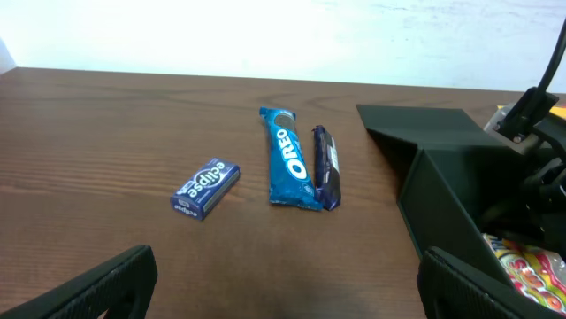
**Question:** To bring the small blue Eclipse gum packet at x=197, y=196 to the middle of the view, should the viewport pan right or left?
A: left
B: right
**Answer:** A: left

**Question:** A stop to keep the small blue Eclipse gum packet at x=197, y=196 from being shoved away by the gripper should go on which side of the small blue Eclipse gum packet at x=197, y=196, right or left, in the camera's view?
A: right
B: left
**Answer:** B: left

